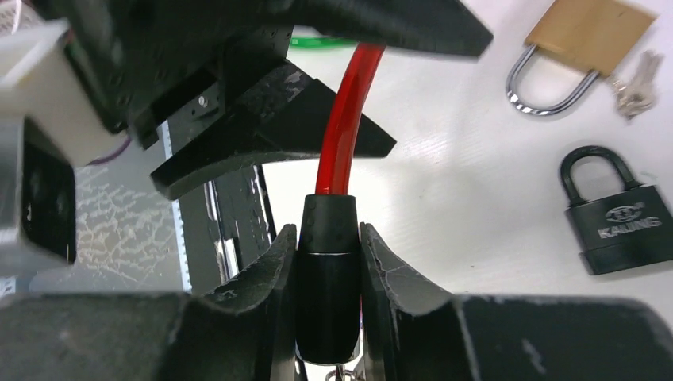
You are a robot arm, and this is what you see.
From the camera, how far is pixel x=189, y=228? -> ~40.1 cm
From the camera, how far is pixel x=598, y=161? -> ~25.1 cm
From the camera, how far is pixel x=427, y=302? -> ~7.0 cm
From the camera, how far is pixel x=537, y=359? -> ~3.1 cm
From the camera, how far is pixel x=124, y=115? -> ~12.0 cm
